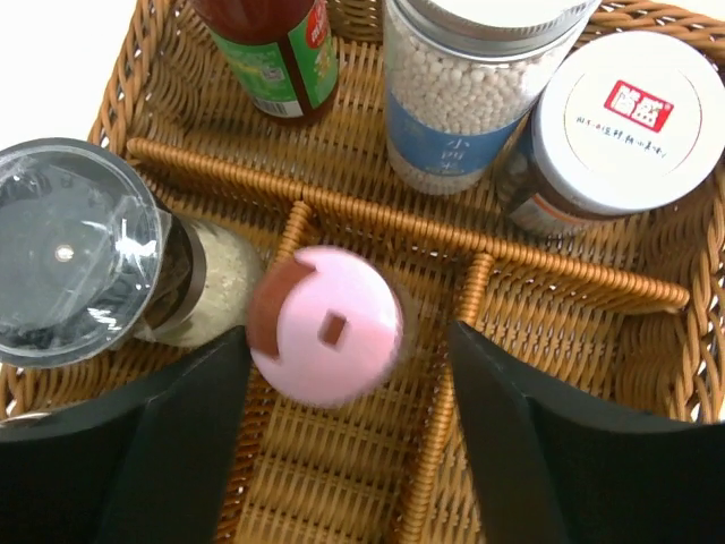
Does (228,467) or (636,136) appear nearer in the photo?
(228,467)

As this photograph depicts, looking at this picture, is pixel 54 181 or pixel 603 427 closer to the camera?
pixel 603 427

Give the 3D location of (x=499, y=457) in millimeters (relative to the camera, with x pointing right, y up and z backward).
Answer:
(27, -37, -90)

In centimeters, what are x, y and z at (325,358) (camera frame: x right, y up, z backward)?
(-1.2, -2.5, -13.3)

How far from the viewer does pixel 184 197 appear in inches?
9.81

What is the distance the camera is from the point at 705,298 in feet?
0.60

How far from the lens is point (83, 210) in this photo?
11.7cm

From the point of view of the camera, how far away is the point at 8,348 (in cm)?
11.5

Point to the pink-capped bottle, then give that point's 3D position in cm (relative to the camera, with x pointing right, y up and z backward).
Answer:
(327,328), at (-1.1, -1.6, -13.4)

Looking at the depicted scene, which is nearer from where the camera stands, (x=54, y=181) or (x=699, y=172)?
(x=54, y=181)

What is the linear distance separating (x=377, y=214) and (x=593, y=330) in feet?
0.44

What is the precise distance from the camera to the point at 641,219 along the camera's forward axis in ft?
0.78

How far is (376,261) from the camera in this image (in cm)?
24.6

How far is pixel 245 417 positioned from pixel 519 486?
0.15m

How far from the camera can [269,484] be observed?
231mm

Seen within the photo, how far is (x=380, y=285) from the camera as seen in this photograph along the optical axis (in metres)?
0.13

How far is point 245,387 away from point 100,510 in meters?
0.07

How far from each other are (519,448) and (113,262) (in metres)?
0.11

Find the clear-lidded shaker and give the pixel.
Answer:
(69, 255)
